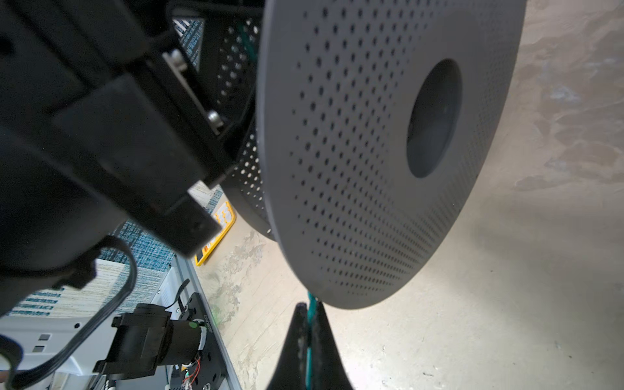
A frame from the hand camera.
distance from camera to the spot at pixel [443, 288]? 20.8 cm
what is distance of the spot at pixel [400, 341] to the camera 21.3 cm
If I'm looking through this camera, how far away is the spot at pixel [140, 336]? 31.0 cm
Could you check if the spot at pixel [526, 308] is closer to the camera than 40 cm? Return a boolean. true
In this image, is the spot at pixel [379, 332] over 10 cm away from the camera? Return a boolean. true
